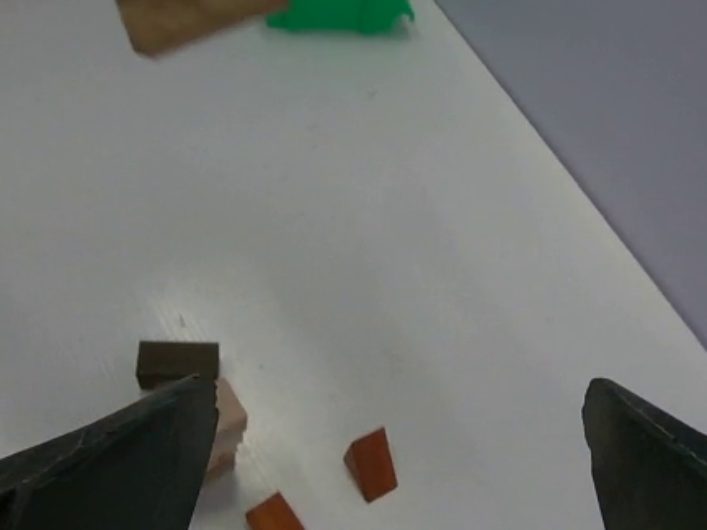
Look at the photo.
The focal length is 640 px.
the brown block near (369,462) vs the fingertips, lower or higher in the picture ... Lower.
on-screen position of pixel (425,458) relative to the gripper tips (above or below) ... Below.
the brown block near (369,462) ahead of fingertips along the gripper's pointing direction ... 5.8 in.
